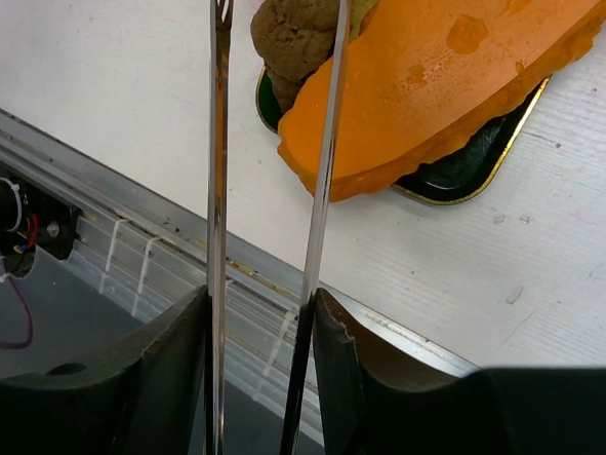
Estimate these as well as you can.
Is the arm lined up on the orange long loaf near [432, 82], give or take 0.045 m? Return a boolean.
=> false
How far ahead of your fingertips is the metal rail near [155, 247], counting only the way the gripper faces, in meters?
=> 0.19 m
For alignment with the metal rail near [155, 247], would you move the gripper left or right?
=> left
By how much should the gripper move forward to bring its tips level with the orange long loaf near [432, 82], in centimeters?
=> 13 cm
